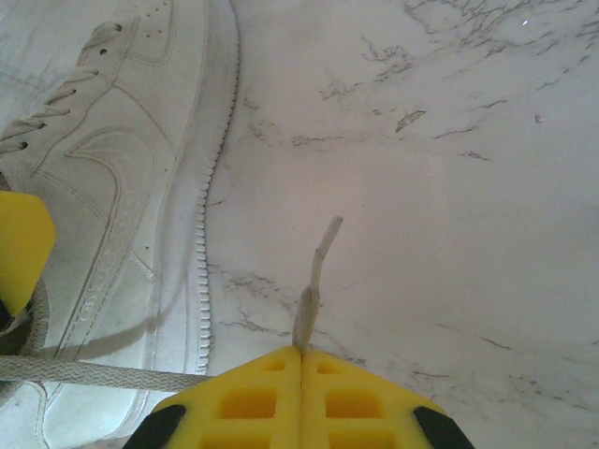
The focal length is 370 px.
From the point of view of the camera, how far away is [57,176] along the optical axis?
6.02 inches

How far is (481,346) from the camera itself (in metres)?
0.130

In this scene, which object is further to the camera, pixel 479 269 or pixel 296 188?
pixel 296 188

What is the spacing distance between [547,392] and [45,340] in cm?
17.7

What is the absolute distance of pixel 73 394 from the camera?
144 millimetres

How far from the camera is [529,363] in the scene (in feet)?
0.399

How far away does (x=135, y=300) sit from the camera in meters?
0.167

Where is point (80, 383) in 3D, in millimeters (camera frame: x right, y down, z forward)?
(-85, 61, 143)

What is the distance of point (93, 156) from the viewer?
0.162 meters

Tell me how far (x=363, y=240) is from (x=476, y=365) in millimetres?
65

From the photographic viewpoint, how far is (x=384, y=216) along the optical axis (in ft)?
0.526

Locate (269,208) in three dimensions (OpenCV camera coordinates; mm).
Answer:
(-16, -10, 197)

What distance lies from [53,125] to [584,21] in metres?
0.216

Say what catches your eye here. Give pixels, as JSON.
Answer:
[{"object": "white lace", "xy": [314, 281]}]

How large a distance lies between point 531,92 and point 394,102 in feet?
0.176

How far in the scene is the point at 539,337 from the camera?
0.122 m

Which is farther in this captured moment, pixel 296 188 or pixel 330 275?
pixel 296 188

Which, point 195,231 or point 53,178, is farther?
point 195,231
